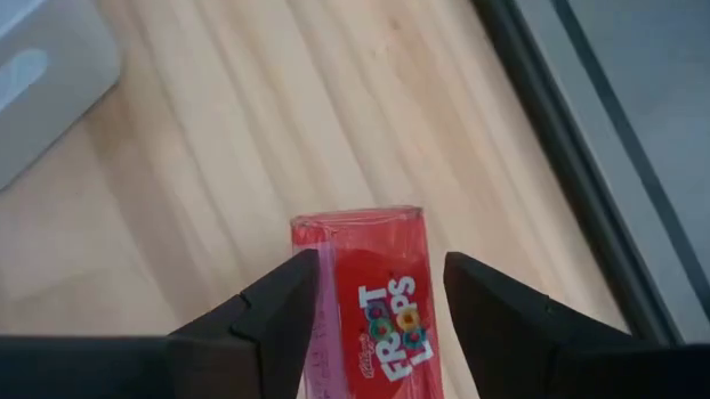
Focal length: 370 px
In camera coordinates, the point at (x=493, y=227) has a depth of 25.5cm.
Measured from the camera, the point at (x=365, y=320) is 10.6cm away.
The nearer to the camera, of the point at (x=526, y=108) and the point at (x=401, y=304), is the point at (x=401, y=304).
